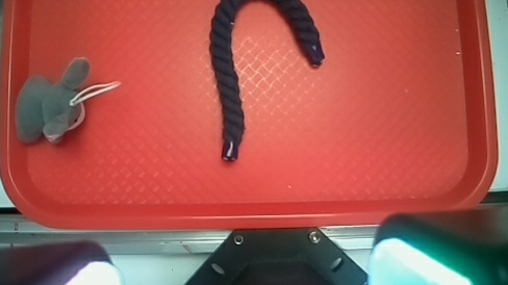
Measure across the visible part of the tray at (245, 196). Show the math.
True size ≈ 41.0 cm
Edges: (2, 58), (489, 58)
Apparent size = 489 - 2 = 487 px
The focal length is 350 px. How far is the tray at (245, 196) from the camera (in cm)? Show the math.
Distance = focal length · true size / apparent size = 350 · 41.0 / 487 = 29.5 cm
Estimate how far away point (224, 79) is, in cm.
28.1
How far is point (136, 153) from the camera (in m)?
0.28
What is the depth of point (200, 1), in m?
0.29
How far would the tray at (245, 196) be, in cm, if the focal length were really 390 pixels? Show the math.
Distance = focal length · true size / apparent size = 390 · 41.0 / 487 = 32.8 cm
